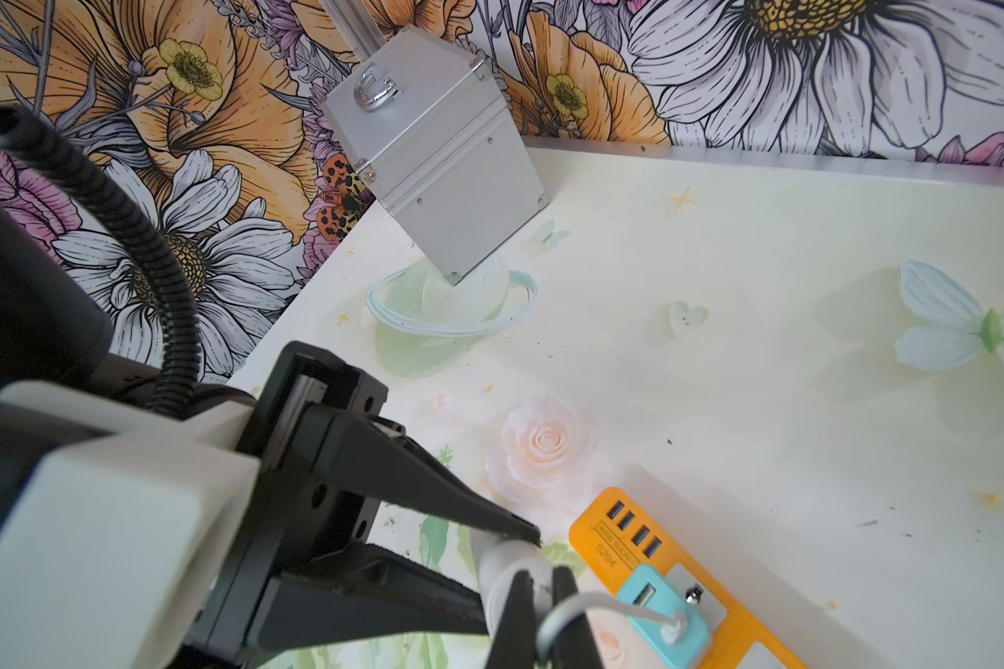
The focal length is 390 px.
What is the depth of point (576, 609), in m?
0.077
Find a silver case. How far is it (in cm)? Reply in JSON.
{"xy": [436, 154], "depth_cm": 39.3}
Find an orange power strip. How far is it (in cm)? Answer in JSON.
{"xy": [619, 538], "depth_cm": 23.9}
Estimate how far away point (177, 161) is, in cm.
53.2
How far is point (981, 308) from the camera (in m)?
0.264
